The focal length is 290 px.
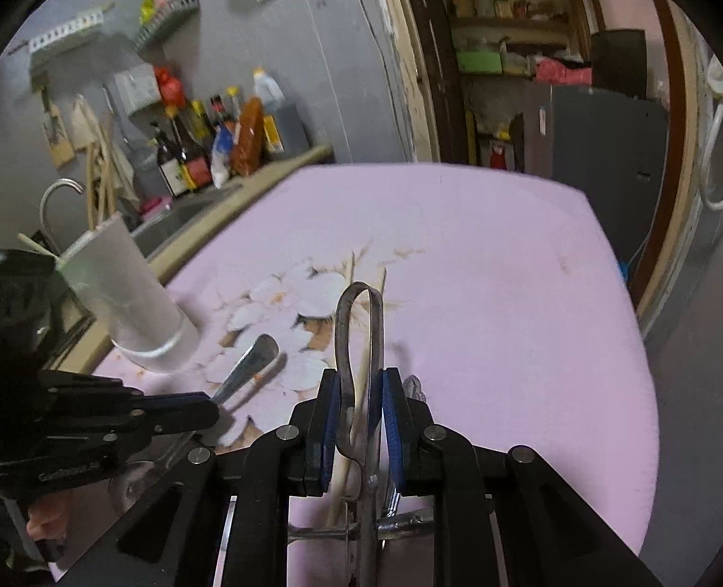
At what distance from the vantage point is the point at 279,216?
364 mm

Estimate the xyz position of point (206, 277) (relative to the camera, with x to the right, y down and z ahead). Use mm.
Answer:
(-176, -19, 299)

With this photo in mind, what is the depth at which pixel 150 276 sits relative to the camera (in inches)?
7.18

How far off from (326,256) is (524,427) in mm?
212

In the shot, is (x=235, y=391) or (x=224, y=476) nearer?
(x=224, y=476)

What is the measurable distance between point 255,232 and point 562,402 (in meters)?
0.362

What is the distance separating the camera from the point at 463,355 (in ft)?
0.530

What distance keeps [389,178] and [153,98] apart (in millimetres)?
819

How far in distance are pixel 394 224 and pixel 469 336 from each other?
0.151m

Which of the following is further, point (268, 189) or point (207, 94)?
point (207, 94)

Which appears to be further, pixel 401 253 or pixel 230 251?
pixel 230 251

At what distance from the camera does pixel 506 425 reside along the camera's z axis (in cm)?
12.2

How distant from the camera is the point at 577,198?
0.273m

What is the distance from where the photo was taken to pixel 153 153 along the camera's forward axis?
66.1cm

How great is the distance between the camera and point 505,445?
0.115 metres

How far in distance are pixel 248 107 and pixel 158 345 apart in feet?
2.051

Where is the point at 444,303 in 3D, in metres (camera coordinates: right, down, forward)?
(0.057, 0.006, 0.196)

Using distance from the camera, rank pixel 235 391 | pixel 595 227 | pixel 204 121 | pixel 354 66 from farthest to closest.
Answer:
pixel 204 121 → pixel 354 66 → pixel 595 227 → pixel 235 391

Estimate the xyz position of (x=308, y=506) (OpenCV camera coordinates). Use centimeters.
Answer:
(-2.6, 10.4, 11.3)

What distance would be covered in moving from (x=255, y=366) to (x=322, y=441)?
0.105 metres

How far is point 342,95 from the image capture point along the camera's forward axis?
561mm

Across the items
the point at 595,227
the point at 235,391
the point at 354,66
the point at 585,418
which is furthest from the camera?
the point at 354,66

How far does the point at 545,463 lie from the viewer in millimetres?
57
